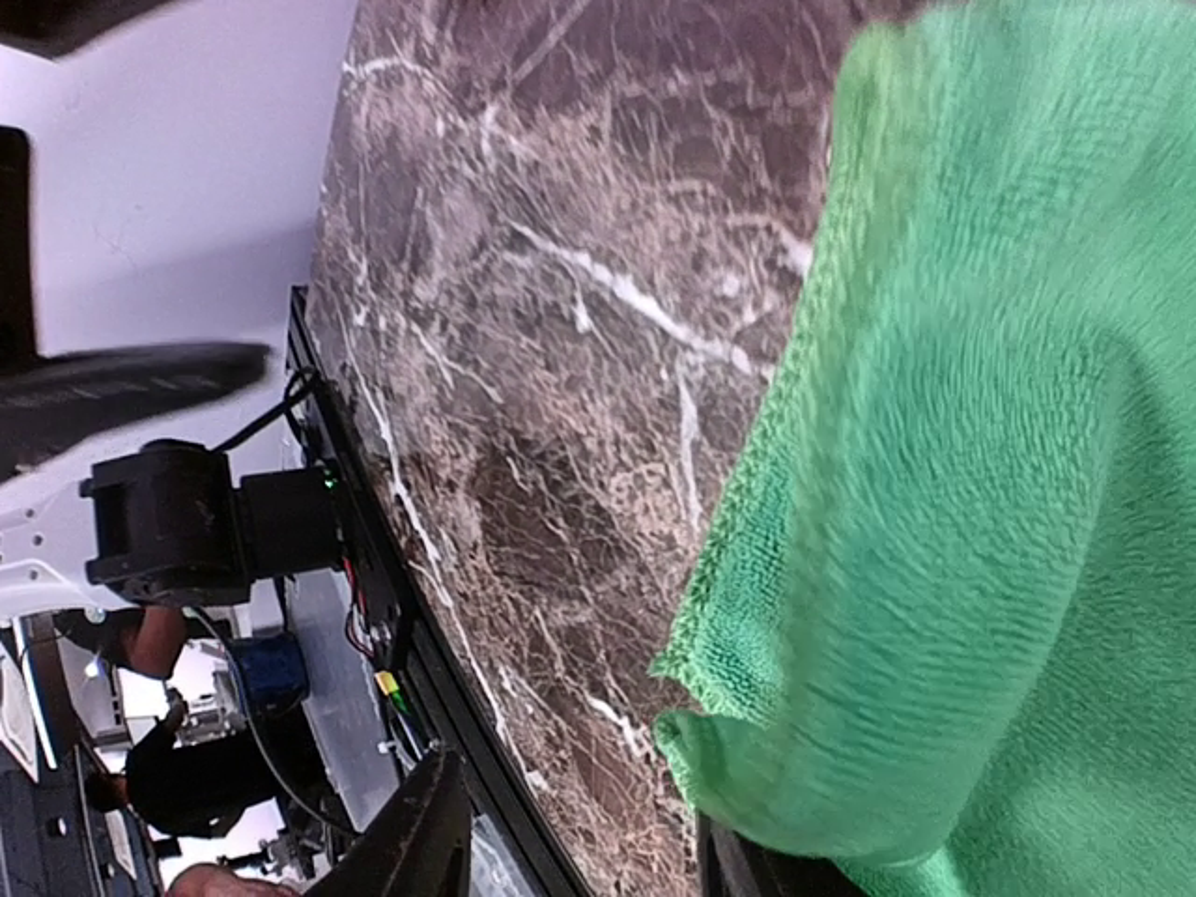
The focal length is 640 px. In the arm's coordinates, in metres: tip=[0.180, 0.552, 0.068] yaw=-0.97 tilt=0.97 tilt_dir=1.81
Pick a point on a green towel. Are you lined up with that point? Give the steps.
Green towel: at (995, 281)
Spot straight below the gripper: (740, 698)
Error right in the image ≈ 0.041 m
Error up in the image ≈ 0.077 m
Image right, in the arm's axes = (cos(yaw), sin(yaw)) = (cos(-0.97), sin(-0.97)) = (0.565, -0.825)
Image up, in the arm's axes = (-sin(yaw), cos(yaw)) = (0.825, 0.565)
Move = error right × image right + error up × image up = 0.041 × (0.565, -0.825) + 0.077 × (0.825, 0.565) = (0.087, 0.010) m
Target = tip + move = (0.180, 0.552) + (0.087, 0.010) = (0.267, 0.562) m
Length of the move = √(0.087² + 0.010²) = 0.088 m
Lined up (within 0.02 m)? 0.088 ≥ 0.02, so no
